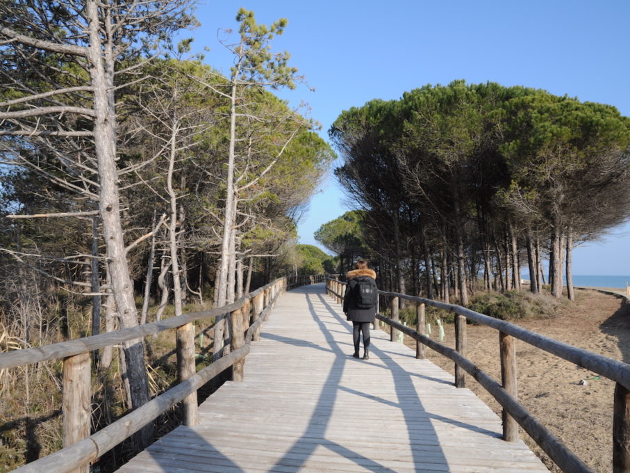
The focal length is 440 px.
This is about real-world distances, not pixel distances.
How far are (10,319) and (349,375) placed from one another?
14.0 meters

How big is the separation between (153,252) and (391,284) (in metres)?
16.1

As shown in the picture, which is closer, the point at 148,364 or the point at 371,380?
the point at 371,380

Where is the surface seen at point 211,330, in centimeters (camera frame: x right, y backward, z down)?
(-464, -2003, 419)

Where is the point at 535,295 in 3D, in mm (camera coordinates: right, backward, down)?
(9384, -18724, 2521)

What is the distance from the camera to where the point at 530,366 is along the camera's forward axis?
36.1 feet

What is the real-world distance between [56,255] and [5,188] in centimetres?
278

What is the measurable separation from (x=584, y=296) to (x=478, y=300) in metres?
7.84

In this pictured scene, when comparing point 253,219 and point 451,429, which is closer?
point 451,429

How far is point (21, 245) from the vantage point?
16368mm

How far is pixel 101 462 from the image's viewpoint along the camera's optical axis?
28.1 ft

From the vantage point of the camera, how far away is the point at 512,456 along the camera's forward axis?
309cm

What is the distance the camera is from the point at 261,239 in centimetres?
1800

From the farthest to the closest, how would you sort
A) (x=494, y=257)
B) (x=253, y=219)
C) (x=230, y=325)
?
(x=494, y=257)
(x=253, y=219)
(x=230, y=325)

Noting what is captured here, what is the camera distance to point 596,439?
21.3ft

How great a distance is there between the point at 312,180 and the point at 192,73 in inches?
389

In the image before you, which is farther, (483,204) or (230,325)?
(483,204)

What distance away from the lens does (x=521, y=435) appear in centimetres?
772

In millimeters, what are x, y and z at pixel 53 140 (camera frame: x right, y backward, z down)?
(-6979, -12019, -2573)

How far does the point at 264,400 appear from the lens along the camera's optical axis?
454cm

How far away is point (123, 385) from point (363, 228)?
21.4 metres

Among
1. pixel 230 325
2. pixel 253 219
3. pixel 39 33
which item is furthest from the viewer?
pixel 253 219

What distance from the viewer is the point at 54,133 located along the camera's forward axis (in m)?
7.07
